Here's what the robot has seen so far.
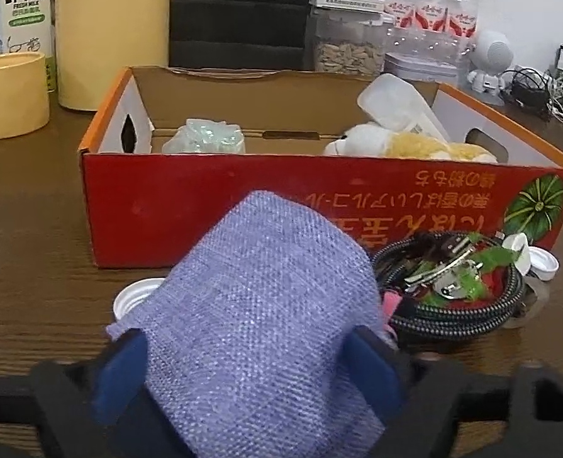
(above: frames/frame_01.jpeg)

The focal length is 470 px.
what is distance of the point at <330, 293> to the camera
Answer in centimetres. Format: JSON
{"value_cm": 14.5}
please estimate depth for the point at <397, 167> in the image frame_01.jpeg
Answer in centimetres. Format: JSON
{"value_cm": 25.5}
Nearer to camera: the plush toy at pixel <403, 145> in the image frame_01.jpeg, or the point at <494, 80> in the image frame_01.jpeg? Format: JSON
{"value": "plush toy at pixel <403, 145> in the image frame_01.jpeg"}
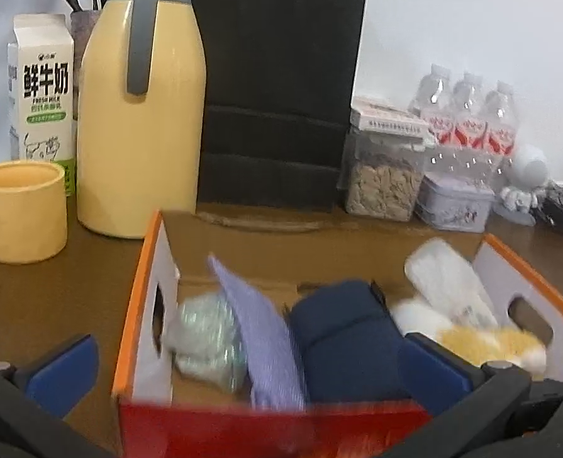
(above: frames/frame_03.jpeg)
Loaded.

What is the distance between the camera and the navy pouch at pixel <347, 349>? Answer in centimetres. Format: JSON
{"value_cm": 30.4}
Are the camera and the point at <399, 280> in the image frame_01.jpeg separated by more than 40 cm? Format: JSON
{"value": false}
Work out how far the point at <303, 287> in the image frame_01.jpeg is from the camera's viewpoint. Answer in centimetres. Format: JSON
{"value_cm": 14.5}
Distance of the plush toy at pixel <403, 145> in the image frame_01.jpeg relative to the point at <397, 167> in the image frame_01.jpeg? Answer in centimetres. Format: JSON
{"value_cm": 8.1}
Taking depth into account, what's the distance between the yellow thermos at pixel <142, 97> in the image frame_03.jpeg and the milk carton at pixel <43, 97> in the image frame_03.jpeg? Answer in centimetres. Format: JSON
{"value_cm": 17.1}
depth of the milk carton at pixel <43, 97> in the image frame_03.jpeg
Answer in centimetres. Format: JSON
{"value_cm": 50.3}
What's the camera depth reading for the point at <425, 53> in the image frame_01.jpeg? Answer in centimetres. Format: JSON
{"value_cm": 73.6}
